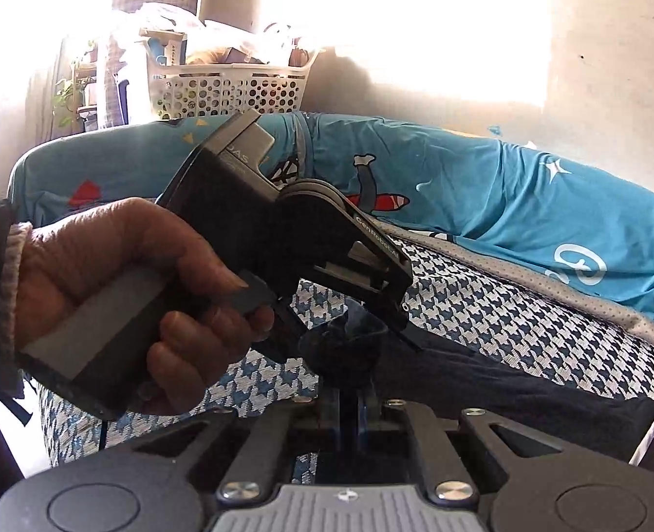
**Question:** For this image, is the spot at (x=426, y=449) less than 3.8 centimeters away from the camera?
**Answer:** no

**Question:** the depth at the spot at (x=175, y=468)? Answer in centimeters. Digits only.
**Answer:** 5.9

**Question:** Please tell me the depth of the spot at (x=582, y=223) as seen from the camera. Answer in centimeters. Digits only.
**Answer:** 38.3

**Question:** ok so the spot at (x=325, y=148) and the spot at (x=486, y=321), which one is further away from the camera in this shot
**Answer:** spot at (x=325, y=148)

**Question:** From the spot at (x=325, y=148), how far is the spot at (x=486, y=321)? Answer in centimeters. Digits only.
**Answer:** 48.6

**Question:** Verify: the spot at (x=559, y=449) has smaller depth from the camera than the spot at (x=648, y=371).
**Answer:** yes

